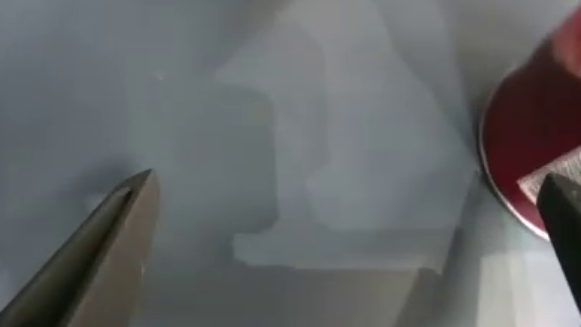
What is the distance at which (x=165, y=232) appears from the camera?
0.14m

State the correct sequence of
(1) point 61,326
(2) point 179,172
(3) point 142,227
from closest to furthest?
(1) point 61,326 < (3) point 142,227 < (2) point 179,172

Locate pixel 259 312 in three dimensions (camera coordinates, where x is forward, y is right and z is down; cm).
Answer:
(12.9, -0.9, 4.0)

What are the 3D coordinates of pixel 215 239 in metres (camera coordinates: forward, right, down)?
(0.135, -0.021, 0.021)

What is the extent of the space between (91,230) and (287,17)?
3.69 inches

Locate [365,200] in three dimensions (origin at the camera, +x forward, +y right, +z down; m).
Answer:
(0.140, 0.021, 0.011)

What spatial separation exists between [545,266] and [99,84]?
5.59 inches

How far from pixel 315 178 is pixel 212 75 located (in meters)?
0.04

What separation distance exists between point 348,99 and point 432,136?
0.03m

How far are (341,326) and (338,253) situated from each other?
0.02 metres

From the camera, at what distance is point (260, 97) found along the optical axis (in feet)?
0.49

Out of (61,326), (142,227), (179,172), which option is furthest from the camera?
(179,172)

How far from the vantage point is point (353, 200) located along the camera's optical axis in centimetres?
14.0

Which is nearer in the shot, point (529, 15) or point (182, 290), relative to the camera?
point (182, 290)

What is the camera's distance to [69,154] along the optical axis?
0.469ft

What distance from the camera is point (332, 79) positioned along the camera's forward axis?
0.15 meters

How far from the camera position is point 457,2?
0.16m

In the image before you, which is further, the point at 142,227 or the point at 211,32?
the point at 211,32

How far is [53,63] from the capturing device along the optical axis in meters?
0.15

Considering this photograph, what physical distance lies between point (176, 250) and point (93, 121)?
0.150 feet

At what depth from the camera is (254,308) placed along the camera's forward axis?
0.13 m

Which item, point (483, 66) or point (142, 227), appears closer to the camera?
point (142, 227)

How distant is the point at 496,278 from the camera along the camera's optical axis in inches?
5.28
